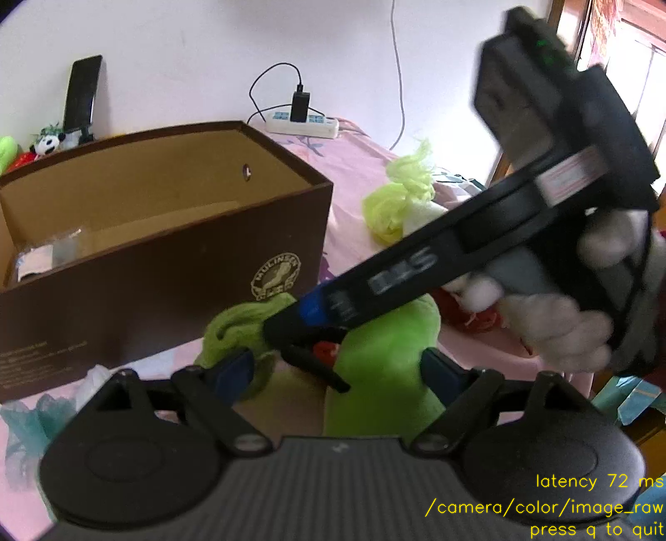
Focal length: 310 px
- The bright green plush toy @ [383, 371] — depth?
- 0.127 metres.
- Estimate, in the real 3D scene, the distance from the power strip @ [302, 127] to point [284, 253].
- 0.514 metres.
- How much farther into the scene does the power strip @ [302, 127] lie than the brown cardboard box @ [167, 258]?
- 0.476 metres.
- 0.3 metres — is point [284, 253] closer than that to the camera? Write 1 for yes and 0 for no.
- 1
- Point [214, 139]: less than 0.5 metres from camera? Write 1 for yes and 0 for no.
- 1
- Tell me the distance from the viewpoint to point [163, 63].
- 0.453 metres.
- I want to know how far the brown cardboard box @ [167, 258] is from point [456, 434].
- 0.158 metres.
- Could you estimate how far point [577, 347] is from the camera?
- 0.111 metres.
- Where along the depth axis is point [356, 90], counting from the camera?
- 0.750 metres.
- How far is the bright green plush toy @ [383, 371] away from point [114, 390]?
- 0.103 metres.
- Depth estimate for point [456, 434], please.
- 0.062 metres.
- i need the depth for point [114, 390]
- 0.071 metres.
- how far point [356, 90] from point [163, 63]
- 0.515 metres.
